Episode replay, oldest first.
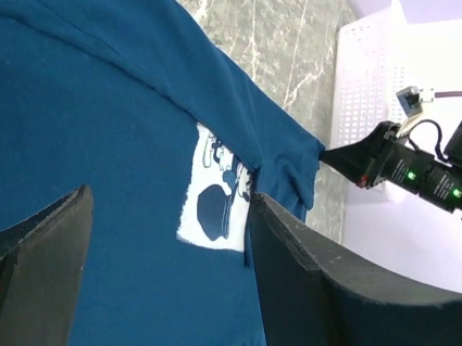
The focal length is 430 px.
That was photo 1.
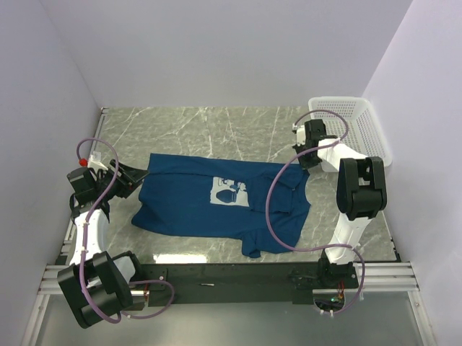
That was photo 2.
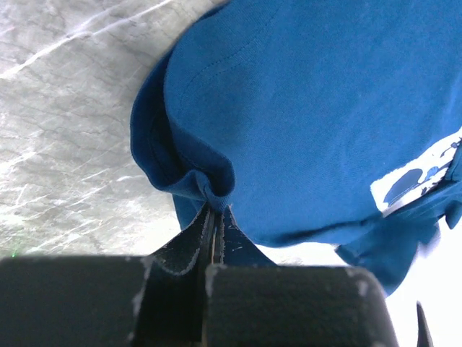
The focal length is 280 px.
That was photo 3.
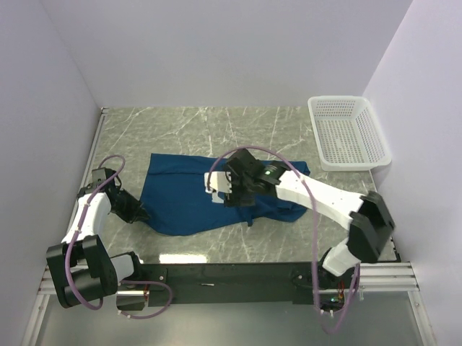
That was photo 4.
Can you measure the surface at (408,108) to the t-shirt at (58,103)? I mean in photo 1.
They're about 506 millimetres apart.
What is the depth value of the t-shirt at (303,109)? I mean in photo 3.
About 183 millimetres from the camera.
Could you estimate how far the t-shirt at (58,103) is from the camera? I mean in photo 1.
265 millimetres from the camera.
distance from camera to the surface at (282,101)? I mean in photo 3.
I'd estimate 172 millimetres.
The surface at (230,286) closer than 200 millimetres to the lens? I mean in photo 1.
No.
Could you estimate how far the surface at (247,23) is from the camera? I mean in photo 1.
Maybe 496 millimetres.
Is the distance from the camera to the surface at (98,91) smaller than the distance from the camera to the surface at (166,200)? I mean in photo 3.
Yes.
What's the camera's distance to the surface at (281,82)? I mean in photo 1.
It's 593 millimetres away.
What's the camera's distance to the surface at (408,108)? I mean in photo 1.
Maybe 619 millimetres.
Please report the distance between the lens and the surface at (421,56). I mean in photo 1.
Roughly 962 millimetres from the viewpoint.
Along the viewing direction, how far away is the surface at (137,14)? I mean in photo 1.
About 318 millimetres from the camera.
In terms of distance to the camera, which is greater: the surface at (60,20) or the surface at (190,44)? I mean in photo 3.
the surface at (190,44)
